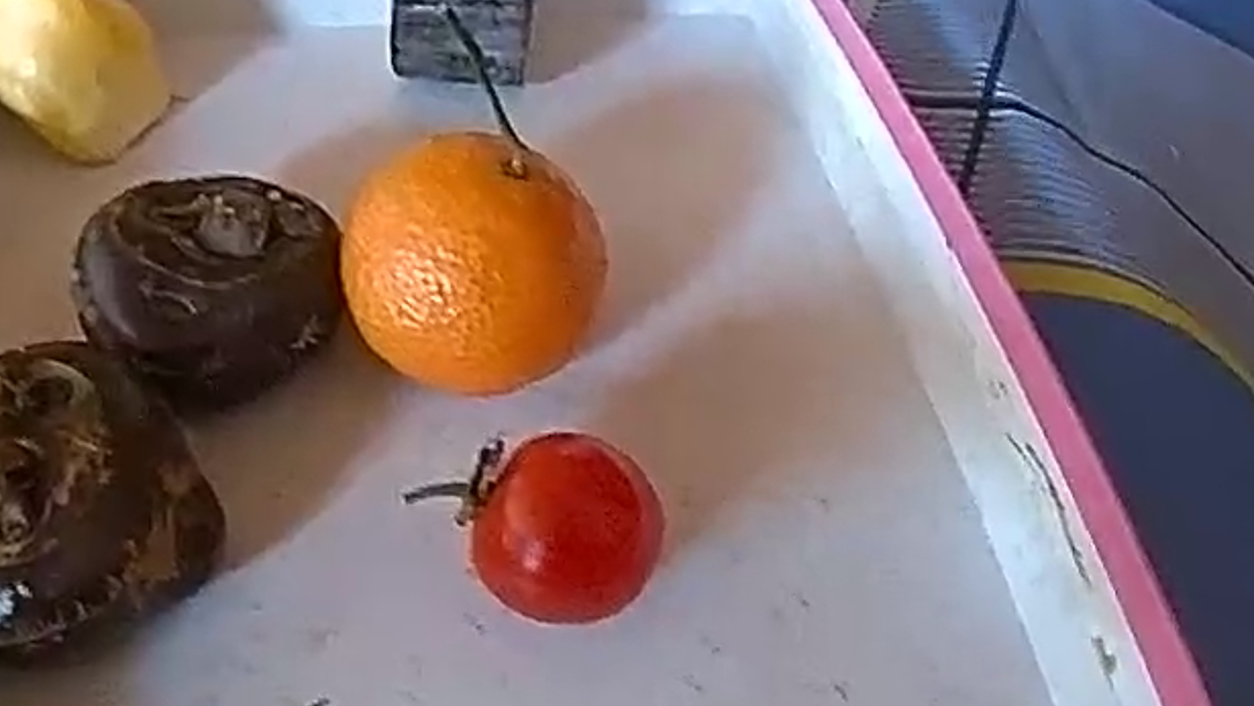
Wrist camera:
<question>If the red tomato at 563,521 tows the small yellow fruit at 43,41 behind it, which way is the pair heading in the image, right or left?
1) right 2) left</question>
<answer>1) right</answer>
<question>If we cropped this photo down to only its left half, would the small yellow fruit at 43,41 still be in it?
1) yes 2) no</question>
<answer>1) yes</answer>
